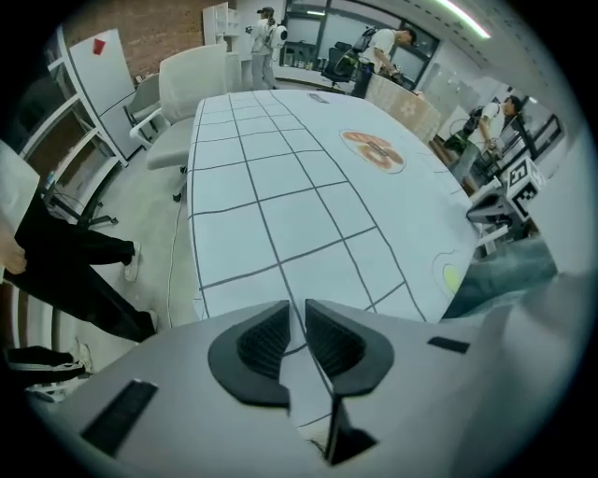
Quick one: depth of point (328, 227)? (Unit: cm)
13.2cm.
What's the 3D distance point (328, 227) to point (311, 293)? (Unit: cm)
6.3cm
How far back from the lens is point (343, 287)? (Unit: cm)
Around 11.6cm.
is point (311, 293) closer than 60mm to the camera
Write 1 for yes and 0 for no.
0
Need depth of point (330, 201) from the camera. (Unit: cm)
Depth: 14.3cm.
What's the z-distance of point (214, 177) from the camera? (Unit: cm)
Maybe 13.9cm.
